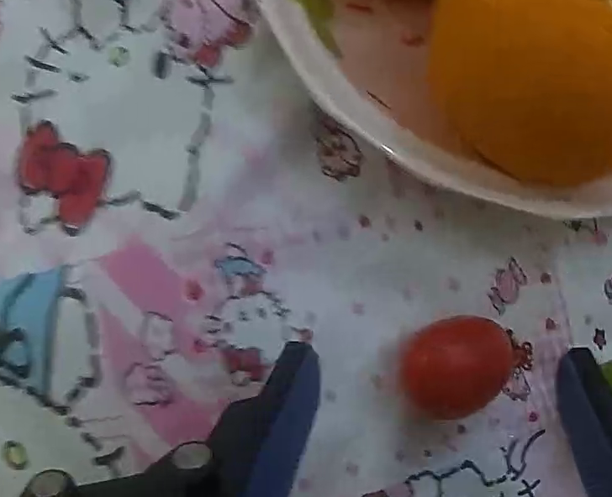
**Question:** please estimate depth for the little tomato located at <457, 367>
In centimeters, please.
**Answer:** It's about 13.3 cm away.

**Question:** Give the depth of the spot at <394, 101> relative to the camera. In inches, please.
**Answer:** Approximately 6.3 in.

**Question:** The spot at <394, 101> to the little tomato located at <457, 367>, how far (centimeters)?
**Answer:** Around 8.6 cm, point to point.

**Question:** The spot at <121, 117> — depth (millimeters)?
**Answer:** 169 mm.

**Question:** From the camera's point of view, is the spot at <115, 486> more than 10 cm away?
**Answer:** No

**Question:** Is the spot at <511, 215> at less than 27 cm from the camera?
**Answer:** Yes

